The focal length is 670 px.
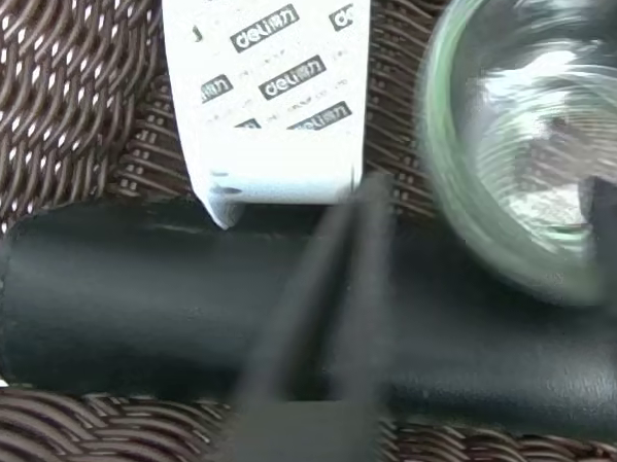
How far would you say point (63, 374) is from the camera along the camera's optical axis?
165 mm

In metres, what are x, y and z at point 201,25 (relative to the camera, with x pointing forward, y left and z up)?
(0.125, 0.019, 0.037)

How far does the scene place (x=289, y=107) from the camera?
0.134 metres

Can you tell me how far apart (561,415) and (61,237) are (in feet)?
0.410

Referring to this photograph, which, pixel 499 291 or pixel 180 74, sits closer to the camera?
pixel 180 74

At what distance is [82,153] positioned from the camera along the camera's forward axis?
0.711ft

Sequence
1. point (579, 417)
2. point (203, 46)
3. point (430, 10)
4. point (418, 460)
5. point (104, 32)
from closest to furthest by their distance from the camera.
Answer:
point (203, 46) < point (579, 417) < point (418, 460) < point (104, 32) < point (430, 10)

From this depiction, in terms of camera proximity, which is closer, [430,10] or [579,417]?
[579,417]

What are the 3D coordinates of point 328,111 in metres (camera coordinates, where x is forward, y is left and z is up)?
(0.134, -0.004, 0.024)

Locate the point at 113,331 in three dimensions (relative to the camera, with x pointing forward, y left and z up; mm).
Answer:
(161, 43, -23)

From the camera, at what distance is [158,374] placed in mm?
162

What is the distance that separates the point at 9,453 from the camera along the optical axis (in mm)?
139

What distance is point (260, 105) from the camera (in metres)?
0.134

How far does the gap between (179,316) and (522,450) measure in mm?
106

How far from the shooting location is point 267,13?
0.124 m

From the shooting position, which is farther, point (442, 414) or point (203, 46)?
point (442, 414)

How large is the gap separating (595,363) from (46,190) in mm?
159

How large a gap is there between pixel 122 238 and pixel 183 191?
61 mm

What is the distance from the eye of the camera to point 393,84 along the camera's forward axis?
227 millimetres

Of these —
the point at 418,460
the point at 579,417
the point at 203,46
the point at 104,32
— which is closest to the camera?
the point at 203,46

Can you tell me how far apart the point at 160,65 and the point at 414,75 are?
85mm

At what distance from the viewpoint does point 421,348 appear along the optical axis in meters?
0.153

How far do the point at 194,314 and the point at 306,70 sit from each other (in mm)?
63
